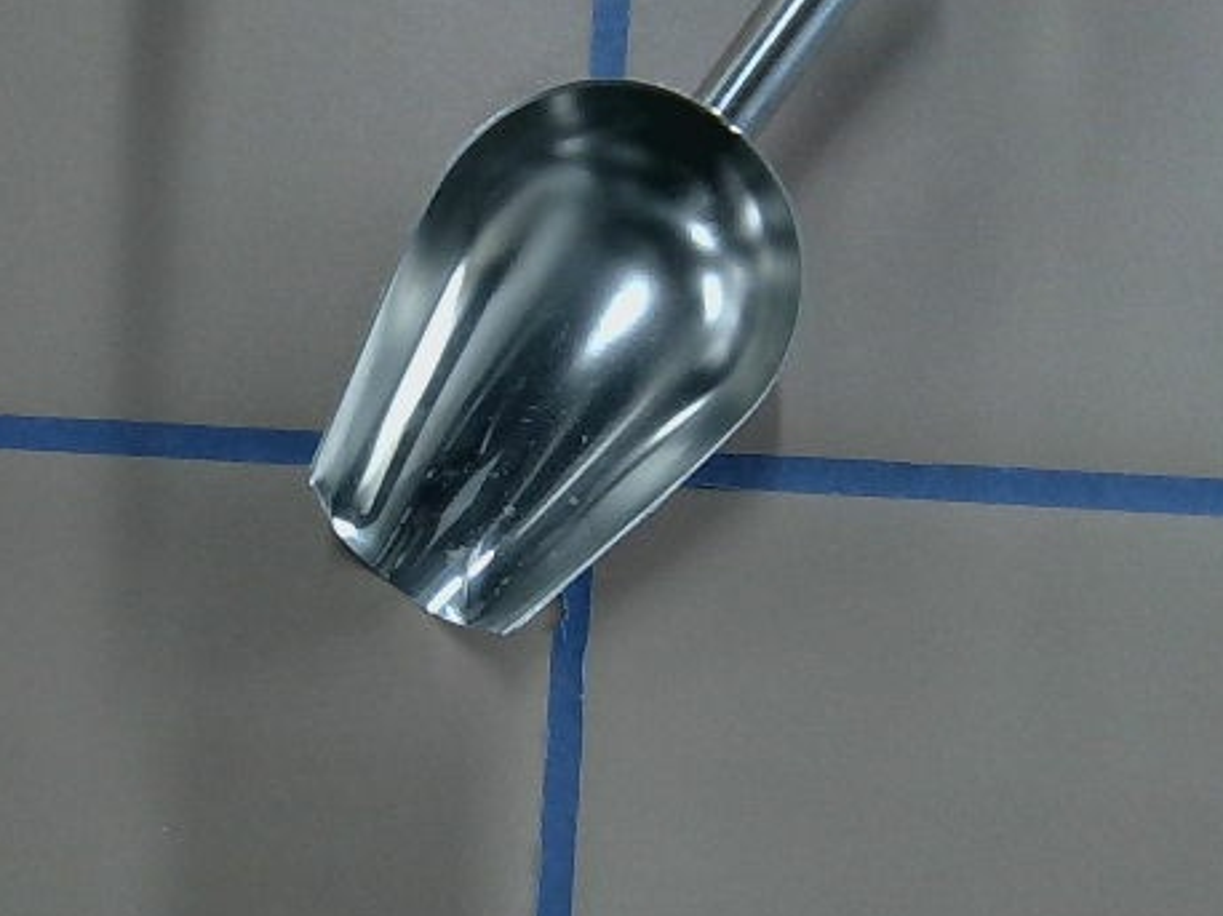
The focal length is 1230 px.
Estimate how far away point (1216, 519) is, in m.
0.33
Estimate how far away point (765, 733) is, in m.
0.34
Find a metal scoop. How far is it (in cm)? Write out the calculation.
Pixel: (567, 399)
Endpoints: (469, 142), (799, 287)
Apparent span = √((799 - 469)² + (287 - 142)²) = 360 px
True span ≈ 8.9 cm
Distance = focal length · true span / apparent span = 1230 · 8.9 / 360 = 30.4 cm
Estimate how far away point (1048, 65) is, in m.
0.33
